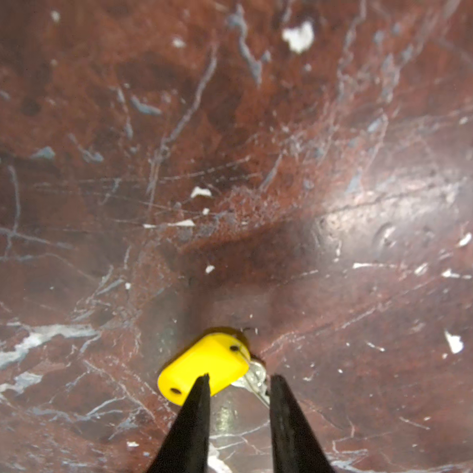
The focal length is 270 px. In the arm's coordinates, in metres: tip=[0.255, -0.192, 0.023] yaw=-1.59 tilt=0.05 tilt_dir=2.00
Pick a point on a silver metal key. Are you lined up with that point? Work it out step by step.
Silver metal key: at (253, 381)
Where the gripper would land: (239, 359)
Error right in the image ≈ 0.006 m
Error up in the image ≈ -0.019 m
Image right, in the arm's axes = (cos(yaw), sin(yaw)) = (cos(-1.59), sin(-1.59)) = (-0.019, -1.000)
Image up, in the arm's axes = (-sin(yaw), cos(yaw)) = (1.000, -0.019)
Move = error right × image right + error up × image up = 0.006 × (-0.019, -1.000) + (-0.019) × (1.000, -0.019) = (-0.019, -0.006) m
New position = tip + move = (0.255, -0.192) + (-0.019, -0.006) = (0.236, -0.198) m
Distance to move = √((-0.019)² + (-0.006)²) = 0.01992 m
Lined up (within 0.02 m)? 0.01992 < 0.02, so yes
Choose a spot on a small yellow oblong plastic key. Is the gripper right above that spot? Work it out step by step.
Small yellow oblong plastic key: at (218, 356)
Where the gripper would land: (239, 359)
Error right in the image ≈ -0.008 m
Error up in the image ≈ 0.001 m
Image right, in the arm's axes = (cos(yaw), sin(yaw)) = (cos(-1.59), sin(-1.59)) = (-0.019, -1.000)
Image up, in the arm's axes = (-sin(yaw), cos(yaw)) = (1.000, -0.019)
Move = error right × image right + error up × image up = -0.008 × (-0.019, -1.000) + 0.001 × (1.000, -0.019) = (0.001, 0.008) m
New position = tip + move = (0.255, -0.192) + (0.001, 0.008) = (0.256, -0.184) m
Distance to move = √(0.001² + 0.008²) = 0.008 m
Lined up (within 0.02 m)? 0.008 < 0.02, so yes
